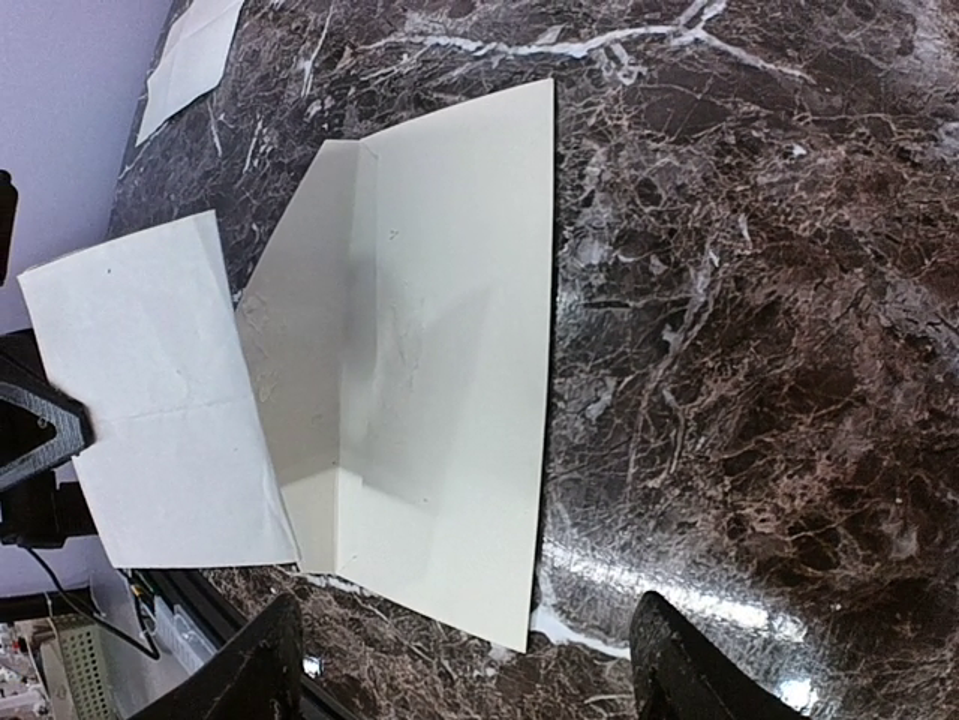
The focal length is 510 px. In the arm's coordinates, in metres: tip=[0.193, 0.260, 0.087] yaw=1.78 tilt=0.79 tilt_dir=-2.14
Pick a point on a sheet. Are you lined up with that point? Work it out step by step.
Sheet: pixel (131, 314)
Where the gripper would land, going straight down: (609, 534)
Error right in the picture: about -0.123 m
Error up in the picture: about 0.072 m
Picture right, in the arm's axes = (cos(yaw), sin(yaw)) = (cos(1.78), sin(1.78)) = (-0.208, 0.978)
Picture up, in the arm's axes = (-sin(yaw), cos(yaw)) = (-0.978, -0.208)
Move = error right * picture right + error up * picture up = -0.123 * (-0.208, 0.978) + 0.072 * (-0.978, -0.208) = (-0.045, -0.135) m
Goal = tip + move = (0.193, 0.260) + (-0.045, -0.135) = (0.148, 0.125) m
Length of the move = sqrt((-0.045)^2 + (-0.135)^2) = 0.142 m
Lined up (within 0.02 m)? 0.142 >= 0.02, so no
